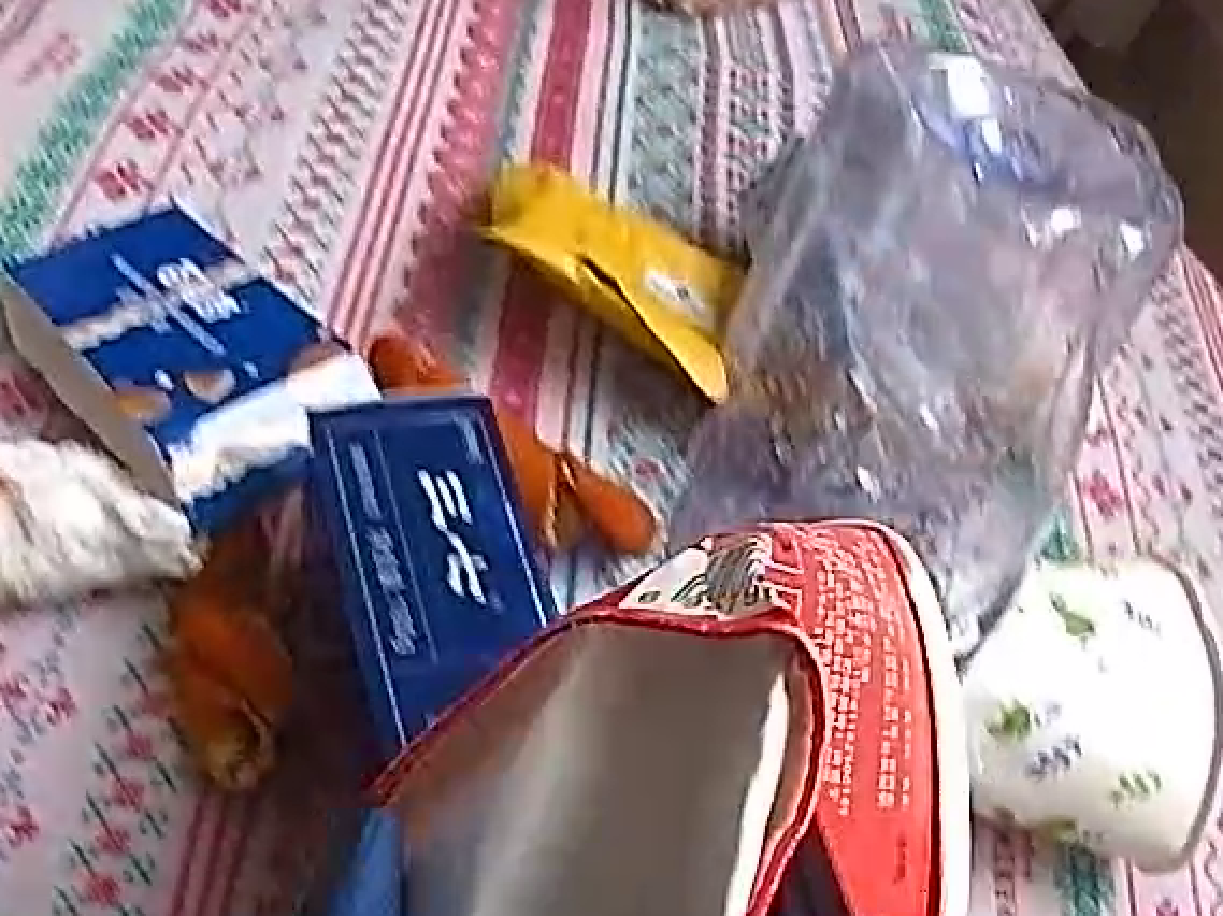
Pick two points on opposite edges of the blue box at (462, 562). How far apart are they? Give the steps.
Physical span ≈ 3.8 cm
Endpoints: (341, 591), (531, 546)
Span in the image = sqrt((531 - 341)^2 + (591 - 546)^2) = 195 px
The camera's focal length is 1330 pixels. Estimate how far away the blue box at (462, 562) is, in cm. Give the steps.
Distance from the camera = focal length * physical span / span in the image = 1330 * 3.8 / 195 = 25.9 cm
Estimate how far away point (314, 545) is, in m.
0.292
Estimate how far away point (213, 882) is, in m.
0.255
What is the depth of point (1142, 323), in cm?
45.0
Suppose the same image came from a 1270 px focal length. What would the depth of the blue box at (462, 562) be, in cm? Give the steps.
Distance from the camera = focal length * physical span / span in the image = 1270 * 3.8 / 195 = 24.7 cm
